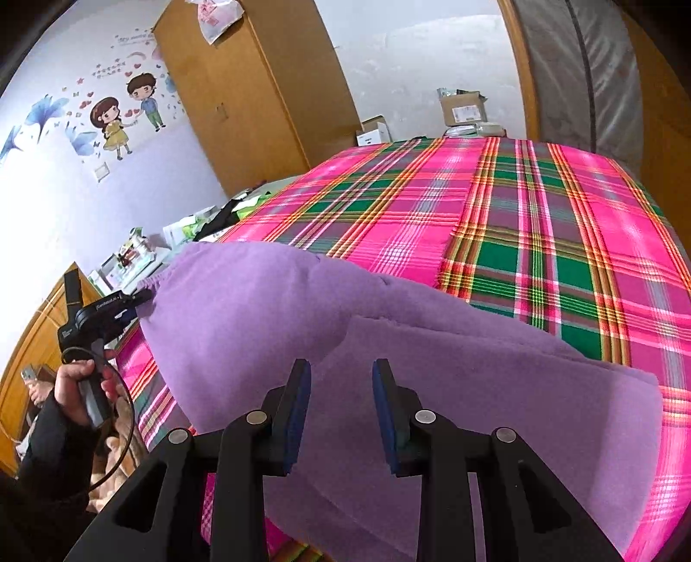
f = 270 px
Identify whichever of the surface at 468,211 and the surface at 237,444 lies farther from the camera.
The surface at 468,211.
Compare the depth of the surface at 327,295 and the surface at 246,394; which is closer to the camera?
The surface at 246,394.
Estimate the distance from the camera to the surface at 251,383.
Approximately 177 millimetres.
